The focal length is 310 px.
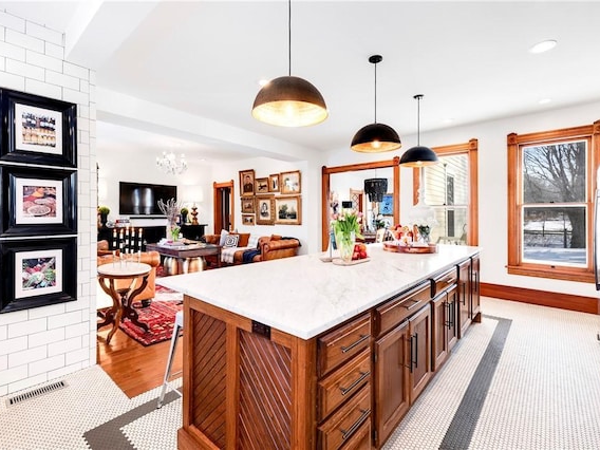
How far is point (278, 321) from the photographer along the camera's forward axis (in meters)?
1.16

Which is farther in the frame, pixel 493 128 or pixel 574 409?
pixel 493 128

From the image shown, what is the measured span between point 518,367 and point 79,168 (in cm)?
411

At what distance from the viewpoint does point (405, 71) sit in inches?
126

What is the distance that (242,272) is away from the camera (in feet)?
6.89

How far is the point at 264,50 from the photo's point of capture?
9.27 ft

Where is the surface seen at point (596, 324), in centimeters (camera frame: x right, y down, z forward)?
(353, 119, 358)

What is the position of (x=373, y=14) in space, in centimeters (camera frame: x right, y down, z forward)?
(55, -158, 229)

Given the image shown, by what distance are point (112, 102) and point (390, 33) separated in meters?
3.25

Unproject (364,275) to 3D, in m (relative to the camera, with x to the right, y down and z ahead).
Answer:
(0.42, 0.33, 1.99)

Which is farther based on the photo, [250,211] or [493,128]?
[250,211]

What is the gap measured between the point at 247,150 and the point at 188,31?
331cm

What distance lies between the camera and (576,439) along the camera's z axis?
1735mm

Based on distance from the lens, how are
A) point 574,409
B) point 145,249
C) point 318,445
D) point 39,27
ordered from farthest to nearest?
1. point 145,249
2. point 39,27
3. point 574,409
4. point 318,445

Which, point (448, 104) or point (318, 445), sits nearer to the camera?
point (318, 445)

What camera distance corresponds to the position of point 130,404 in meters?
2.14

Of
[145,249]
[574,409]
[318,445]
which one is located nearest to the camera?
[318,445]

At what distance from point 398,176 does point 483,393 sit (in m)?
4.27

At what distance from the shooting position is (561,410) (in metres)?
2.00

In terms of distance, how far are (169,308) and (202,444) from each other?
2.85 metres

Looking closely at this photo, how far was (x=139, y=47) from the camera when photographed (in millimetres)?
2781

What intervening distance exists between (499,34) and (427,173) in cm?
326

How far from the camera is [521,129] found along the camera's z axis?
4590 mm
